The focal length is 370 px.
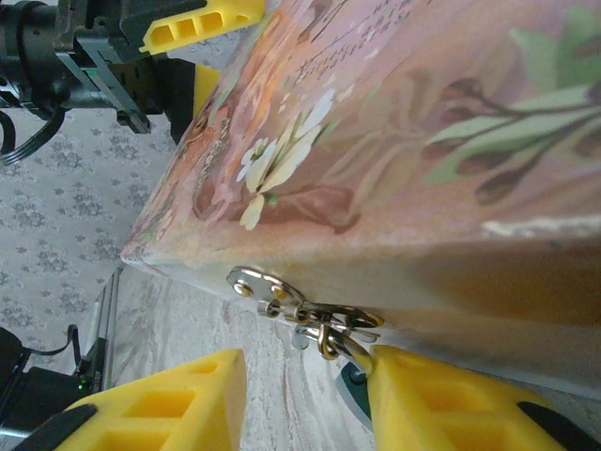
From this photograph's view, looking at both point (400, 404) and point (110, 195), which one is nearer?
point (400, 404)

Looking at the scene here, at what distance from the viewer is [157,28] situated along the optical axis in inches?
6.58

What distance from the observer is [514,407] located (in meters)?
0.062

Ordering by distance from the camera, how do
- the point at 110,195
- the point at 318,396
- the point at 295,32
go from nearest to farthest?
the point at 295,32
the point at 318,396
the point at 110,195

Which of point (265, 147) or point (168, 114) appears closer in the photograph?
point (265, 147)

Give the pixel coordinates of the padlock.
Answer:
(349, 383)

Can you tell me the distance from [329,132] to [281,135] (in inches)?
0.81

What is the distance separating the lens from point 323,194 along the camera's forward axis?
0.199 feet

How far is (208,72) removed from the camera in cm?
27.0

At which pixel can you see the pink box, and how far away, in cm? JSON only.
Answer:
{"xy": [394, 141], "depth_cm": 5.3}

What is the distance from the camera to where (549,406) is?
62mm

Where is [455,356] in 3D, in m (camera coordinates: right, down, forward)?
(0.038, 0.032, 0.089)

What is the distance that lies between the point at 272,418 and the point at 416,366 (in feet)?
0.366

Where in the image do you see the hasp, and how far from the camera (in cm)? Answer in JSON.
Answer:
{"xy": [254, 285], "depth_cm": 8.0}

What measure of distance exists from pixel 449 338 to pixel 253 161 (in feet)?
0.198

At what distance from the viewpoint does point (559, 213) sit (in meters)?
0.031

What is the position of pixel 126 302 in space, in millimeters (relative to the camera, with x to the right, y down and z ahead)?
(-235, 102, 489)

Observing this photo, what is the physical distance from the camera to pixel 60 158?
1.918 feet

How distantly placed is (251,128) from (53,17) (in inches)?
6.75

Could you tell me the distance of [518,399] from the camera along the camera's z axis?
0.064 m
